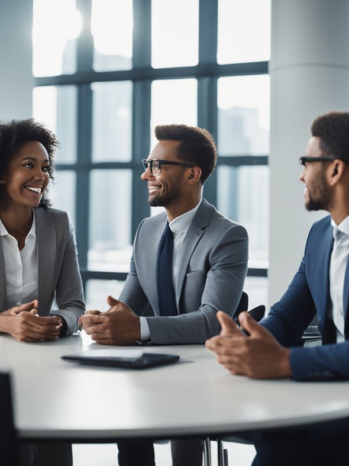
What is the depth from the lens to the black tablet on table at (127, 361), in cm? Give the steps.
Edge pixels: (62, 359), (179, 356)
Actual span parallel to the image plane ≈ 32.3 cm
Span in the image = √((179 - 62)² + (359 - 356)²) = 117 px
Focal length ≈ 650 px
Distance from the camera = focal length · actual span / span in the image = 650 · 32.3 / 117 = 179.4 cm
